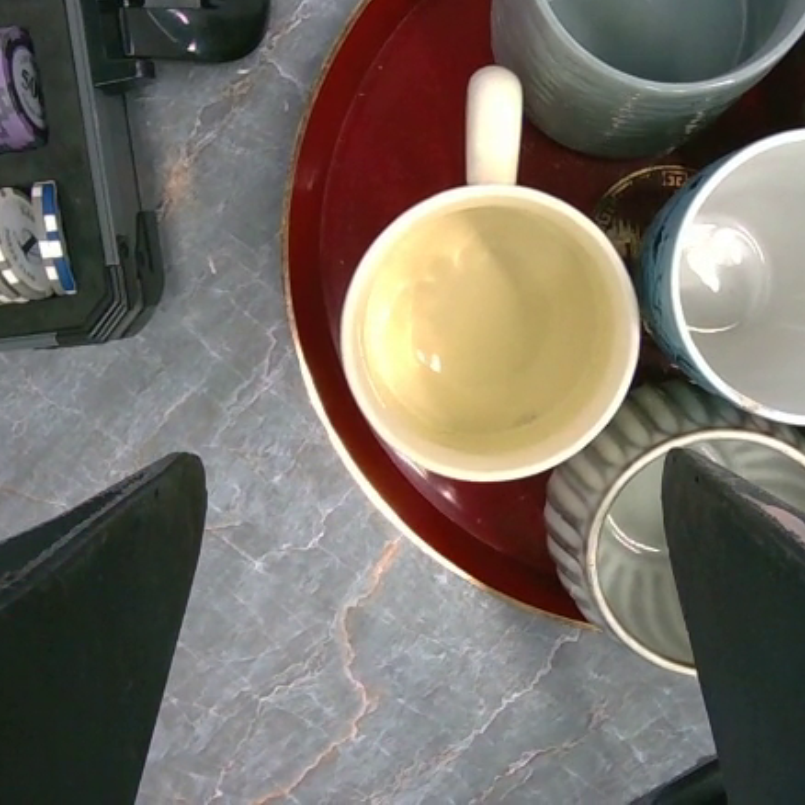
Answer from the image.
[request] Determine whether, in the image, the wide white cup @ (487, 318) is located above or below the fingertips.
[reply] In the image, the wide white cup @ (487, 318) is above the fingertips.
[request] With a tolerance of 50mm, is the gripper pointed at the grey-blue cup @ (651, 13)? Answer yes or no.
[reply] No
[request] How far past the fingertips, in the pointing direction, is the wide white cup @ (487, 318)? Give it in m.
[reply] Ignoring sideways offset, the wide white cup @ (487, 318) is ahead of the fingertips along the gripper's axis by 0.138m.
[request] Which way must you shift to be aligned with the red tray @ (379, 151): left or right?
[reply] To grasp the red tray @ (379, 151), the jaws have to slide left.
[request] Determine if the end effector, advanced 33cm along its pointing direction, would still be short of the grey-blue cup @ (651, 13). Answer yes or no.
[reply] No
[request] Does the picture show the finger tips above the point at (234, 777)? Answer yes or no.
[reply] Yes.
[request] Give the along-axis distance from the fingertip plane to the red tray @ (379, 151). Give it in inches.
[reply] Along the tool axis, the red tray @ (379, 151) sits beyond the tool tip by 7.4in.
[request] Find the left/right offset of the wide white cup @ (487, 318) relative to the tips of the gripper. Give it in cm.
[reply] The arm's lateral step to align the jaws with the wide white cup @ (487, 318) is 2.3cm to the right.
